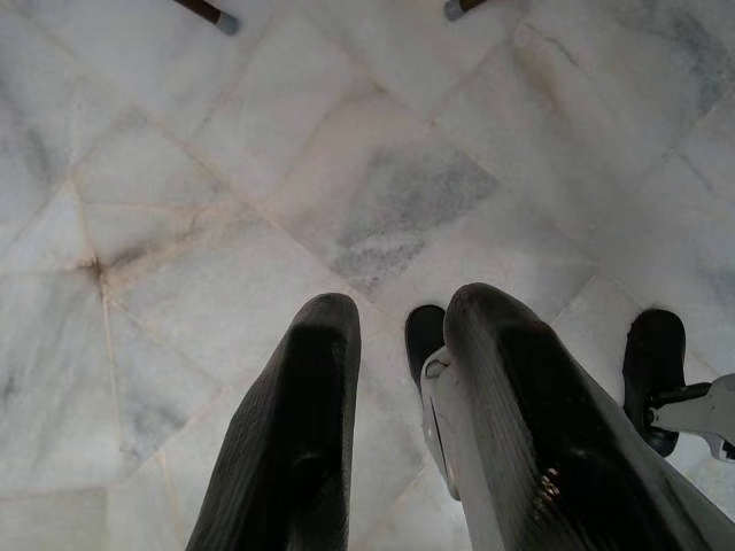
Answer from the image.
(1) What's the camera's distance to the point at (x=151, y=350)? Tell me briefly.
Solution: Maybe 68.2 centimetres.
(2) How far back from the lens is the point at (x=454, y=230)? Tell me briefly.
Solution: That's 66.3 centimetres.
(3) Can you estimate how far the point at (x=415, y=223) is from the point at (x=454, y=230)? Tell me briefly.
Solution: Around 5.6 centimetres.
(4) Along the viewing direction, how far away is the point at (x=601, y=117)? Tell me briefly.
Solution: 66.0 centimetres, roughly.
(5) I'd like the distance from the camera to the point at (x=687, y=107). Tell me briefly.
Solution: Roughly 65.5 centimetres.
